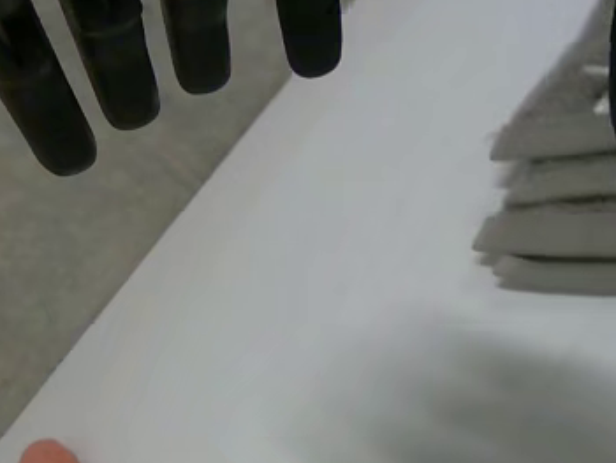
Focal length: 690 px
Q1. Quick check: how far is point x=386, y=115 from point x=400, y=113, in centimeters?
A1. 1.8 cm

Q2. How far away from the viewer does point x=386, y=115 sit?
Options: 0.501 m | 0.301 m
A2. 0.501 m

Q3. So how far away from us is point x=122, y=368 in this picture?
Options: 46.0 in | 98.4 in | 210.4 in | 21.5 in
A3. 21.5 in

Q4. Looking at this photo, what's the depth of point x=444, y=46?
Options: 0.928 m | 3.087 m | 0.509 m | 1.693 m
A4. 0.509 m

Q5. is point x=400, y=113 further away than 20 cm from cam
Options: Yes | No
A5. Yes

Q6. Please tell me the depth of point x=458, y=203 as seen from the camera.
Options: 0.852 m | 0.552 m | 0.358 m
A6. 0.358 m

